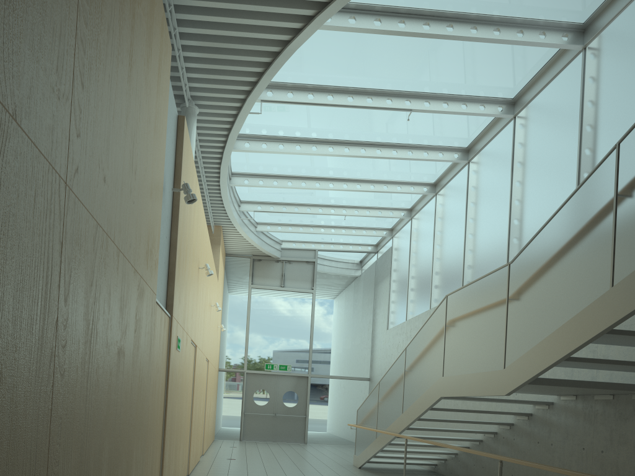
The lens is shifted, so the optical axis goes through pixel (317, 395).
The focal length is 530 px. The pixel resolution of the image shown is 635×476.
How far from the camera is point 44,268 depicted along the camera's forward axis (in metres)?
1.93

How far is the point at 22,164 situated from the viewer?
66.8 inches

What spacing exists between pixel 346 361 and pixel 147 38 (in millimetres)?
13336

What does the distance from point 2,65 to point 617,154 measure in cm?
363

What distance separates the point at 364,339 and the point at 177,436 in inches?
432

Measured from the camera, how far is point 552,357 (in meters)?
4.14

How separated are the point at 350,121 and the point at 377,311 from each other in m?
7.65

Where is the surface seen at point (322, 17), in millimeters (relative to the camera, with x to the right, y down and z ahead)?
(55, -3977, 5540)

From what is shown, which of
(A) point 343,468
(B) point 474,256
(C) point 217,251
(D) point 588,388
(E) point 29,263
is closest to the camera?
(E) point 29,263

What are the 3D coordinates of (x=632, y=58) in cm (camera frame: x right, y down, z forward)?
(343, -368, 574)

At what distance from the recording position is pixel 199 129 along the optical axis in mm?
8073

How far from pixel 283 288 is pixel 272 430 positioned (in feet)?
14.4

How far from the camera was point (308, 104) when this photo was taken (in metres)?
7.83

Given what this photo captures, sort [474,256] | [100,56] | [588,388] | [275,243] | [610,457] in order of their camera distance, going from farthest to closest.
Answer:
1. [275,243]
2. [474,256]
3. [610,457]
4. [588,388]
5. [100,56]

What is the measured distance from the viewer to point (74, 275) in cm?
227

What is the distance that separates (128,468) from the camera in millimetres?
3636

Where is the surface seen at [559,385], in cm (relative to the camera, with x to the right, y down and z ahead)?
(219, -9, 478)

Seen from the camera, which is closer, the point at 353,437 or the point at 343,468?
the point at 343,468

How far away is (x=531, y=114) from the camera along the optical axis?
7784 millimetres

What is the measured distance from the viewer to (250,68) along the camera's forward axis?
6.49 m

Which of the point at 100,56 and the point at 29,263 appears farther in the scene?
the point at 100,56

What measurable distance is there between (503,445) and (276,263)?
413 inches

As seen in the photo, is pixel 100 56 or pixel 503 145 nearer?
pixel 100 56
